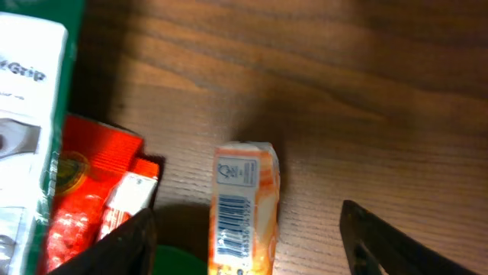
> what correction lines the end effector up with the small orange-and-white Kleenex tissue pack at <242, 237>? horizontal and vertical
I need it in centimetres. Positive means right and up.
+0.1, -0.7
> Sideways distance, fingertips to the green package at <40, 22>? I need it in centimetres. Positive means right.
-10.0
> 10 centimetres forward along the gripper axis — would that still leave it short of the green package at <40, 22>? Yes or no?
No.
> In the image seen by the wrist camera, must the arm shift upward or downward to aim at the green package at <40, 22>?
up
